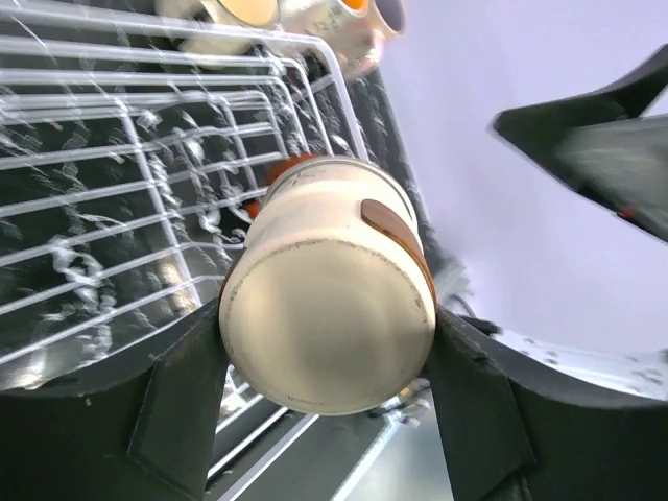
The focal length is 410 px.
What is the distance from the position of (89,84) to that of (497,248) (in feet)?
2.26

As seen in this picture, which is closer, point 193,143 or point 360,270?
point 360,270

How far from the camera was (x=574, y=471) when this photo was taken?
0.06 meters

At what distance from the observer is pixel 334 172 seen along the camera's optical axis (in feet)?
0.50

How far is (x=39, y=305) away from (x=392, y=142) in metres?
0.57

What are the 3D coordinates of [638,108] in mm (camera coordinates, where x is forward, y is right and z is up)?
(246, 185, 89)

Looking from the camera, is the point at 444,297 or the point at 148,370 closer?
the point at 148,370

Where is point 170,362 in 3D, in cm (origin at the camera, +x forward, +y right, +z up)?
(8.8, -3.6, -2.4)

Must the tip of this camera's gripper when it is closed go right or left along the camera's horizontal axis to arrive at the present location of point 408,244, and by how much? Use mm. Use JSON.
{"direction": "right", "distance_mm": 23}

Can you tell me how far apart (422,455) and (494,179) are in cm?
48.4

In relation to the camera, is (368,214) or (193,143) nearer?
(368,214)

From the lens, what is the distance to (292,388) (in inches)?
4.94

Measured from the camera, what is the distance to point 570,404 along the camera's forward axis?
0.196ft

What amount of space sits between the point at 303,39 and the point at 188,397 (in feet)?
1.23

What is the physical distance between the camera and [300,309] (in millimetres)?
114

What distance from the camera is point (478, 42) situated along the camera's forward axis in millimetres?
673

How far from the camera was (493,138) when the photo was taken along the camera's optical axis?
710mm

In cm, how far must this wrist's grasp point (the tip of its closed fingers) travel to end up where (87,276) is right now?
25.5

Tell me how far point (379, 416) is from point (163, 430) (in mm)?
509

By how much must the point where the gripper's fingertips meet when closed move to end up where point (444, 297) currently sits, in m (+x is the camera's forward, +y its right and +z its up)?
(0.599, 0.201, -0.061)

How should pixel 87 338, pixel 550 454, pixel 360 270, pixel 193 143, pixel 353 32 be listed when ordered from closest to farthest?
1. pixel 550 454
2. pixel 360 270
3. pixel 87 338
4. pixel 193 143
5. pixel 353 32

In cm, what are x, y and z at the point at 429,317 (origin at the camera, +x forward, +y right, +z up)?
(11.5, 2.6, -1.8)

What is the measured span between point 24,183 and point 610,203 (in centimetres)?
39.8

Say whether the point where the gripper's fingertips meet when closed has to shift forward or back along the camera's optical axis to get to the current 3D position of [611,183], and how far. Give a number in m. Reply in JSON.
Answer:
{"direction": "forward", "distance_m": 0.026}

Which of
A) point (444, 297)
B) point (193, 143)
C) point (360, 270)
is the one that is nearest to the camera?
point (360, 270)

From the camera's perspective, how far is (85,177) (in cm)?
32.7

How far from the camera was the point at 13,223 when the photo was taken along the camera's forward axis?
11.27 inches
